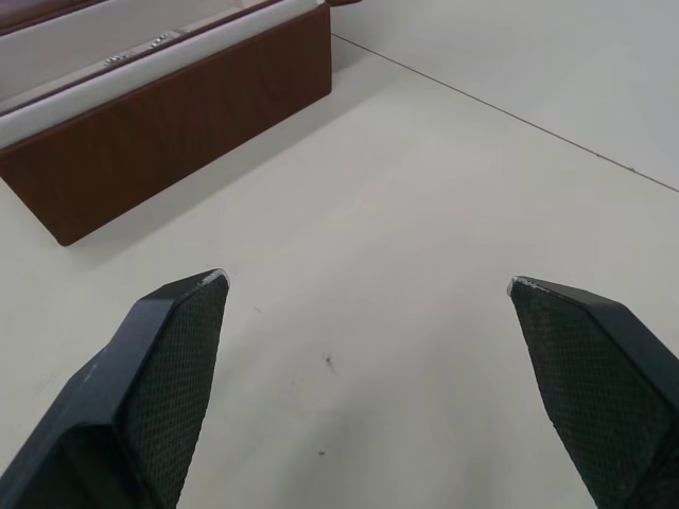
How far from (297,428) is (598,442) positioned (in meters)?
0.083

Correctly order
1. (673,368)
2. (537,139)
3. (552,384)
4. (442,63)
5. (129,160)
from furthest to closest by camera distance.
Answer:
(442,63) > (537,139) > (129,160) > (552,384) > (673,368)

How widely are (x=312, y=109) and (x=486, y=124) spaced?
0.324ft

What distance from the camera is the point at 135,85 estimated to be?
167 millimetres

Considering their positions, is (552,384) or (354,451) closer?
(552,384)

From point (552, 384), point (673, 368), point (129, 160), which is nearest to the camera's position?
point (673, 368)

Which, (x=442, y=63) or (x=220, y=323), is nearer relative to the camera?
(x=220, y=323)

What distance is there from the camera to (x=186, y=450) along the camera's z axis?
73 millimetres

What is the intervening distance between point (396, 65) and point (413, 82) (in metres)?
0.023

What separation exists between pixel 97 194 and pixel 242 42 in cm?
9.5

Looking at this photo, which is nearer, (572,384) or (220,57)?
(572,384)

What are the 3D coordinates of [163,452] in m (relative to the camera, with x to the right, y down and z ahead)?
(-0.028, 0.032, 0.065)

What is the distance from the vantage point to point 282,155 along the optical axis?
0.701 feet

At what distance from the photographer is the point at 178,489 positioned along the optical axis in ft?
0.230

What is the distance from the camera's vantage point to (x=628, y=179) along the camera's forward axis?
197 millimetres

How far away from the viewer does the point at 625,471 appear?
0.213 feet

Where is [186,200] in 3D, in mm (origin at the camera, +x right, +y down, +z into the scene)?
(-73, -25, 195)

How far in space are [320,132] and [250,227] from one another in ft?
0.249

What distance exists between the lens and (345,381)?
13.6cm

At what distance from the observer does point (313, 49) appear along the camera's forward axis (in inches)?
8.75

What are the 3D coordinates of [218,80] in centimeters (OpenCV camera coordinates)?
(-5.6, -8.1, 19.1)

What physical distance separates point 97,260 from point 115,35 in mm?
116

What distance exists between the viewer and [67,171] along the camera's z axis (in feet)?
0.536
